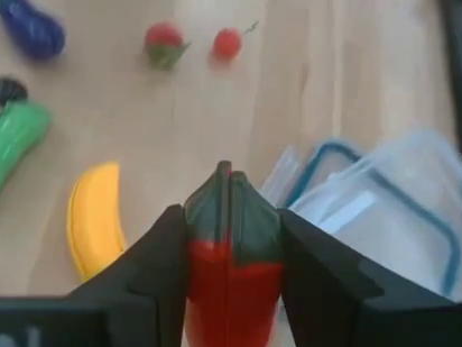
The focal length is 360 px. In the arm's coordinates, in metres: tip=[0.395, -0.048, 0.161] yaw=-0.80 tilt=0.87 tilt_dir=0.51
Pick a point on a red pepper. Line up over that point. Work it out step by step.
Red pepper: pixel (223, 293)
Where the gripper would land: (231, 235)
Error right in the image ~ -0.009 m
Error up in the image ~ -0.019 m
Image right, in the arm's axes = (cos(yaw), sin(yaw)) = (cos(-0.80), sin(-0.80)) = (0.697, -0.717)
Image up, in the arm's axes = (-sin(yaw), cos(yaw)) = (0.717, 0.697)
Move = error right * image right + error up * image up = -0.009 * (0.697, -0.717) + (-0.019) * (0.717, 0.697) = (-0.020, -0.007) m
Goal = tip + move = (0.395, -0.048) + (-0.020, -0.007) = (0.375, -0.055) m
Length of the move = sqrt((-0.020)**2 + (-0.007)**2) = 0.021 m
Lined up to begin with (within 0.02 m)? 0.021 >= 0.02, so no
